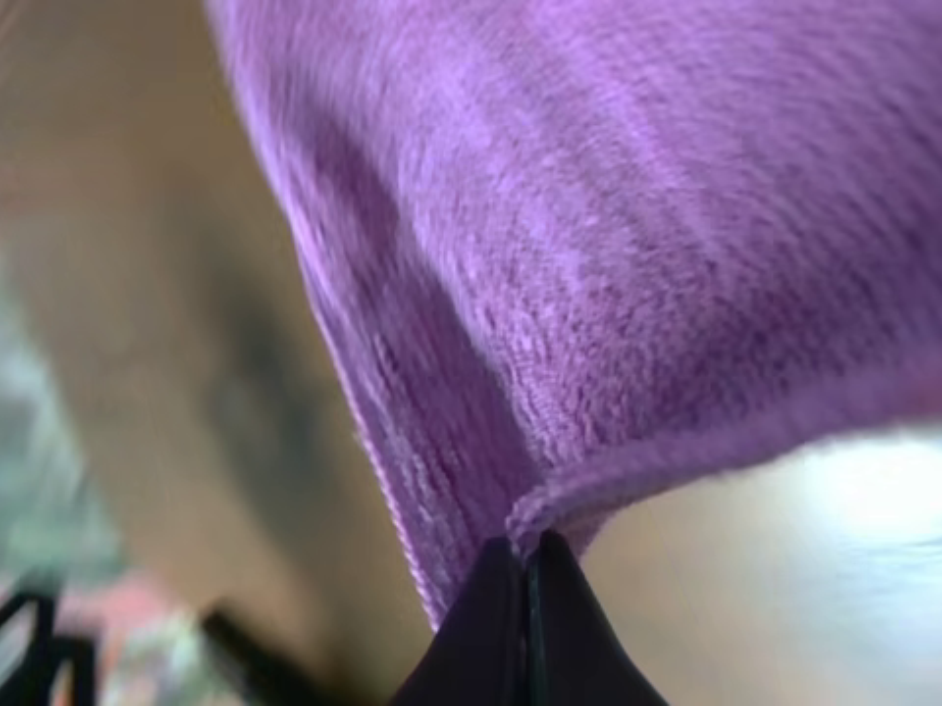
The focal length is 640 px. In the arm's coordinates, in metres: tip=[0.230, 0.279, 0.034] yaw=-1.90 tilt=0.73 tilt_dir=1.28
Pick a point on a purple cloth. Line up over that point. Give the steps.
Purple cloth: pixel (707, 232)
Where the gripper would land: (675, 449)
Gap right in the image ≈ 0.004 m
Gap up in the image ≈ 0.047 m
Image right, in the arm's axes = (cos(yaw), sin(yaw)) = (cos(-1.90), sin(-1.90)) = (-0.323, -0.946)
Image up, in the arm's axes = (-sin(yaw), cos(yaw)) = (0.946, -0.323)
Move = gap right · image right + gap up · image up = 0.004 · (-0.323, -0.946) + 0.047 · (0.946, -0.323) = (0.043, -0.019) m
New position = tip + move = (0.230, 0.279) + (0.043, -0.019) = (0.273, 0.260) m
Distance to move = √(0.043² + (-0.019)²) = 0.047 m
Already lined up (within 0.02 m)? 0.047 ≥ 0.02, so no
